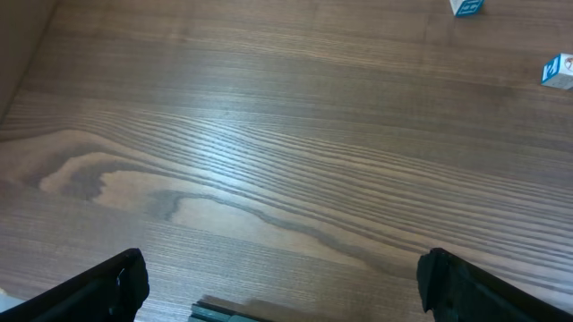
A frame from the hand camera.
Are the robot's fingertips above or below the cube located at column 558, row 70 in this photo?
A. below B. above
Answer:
A
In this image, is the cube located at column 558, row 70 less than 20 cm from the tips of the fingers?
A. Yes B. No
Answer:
B
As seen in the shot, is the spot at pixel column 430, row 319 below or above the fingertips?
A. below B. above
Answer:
A
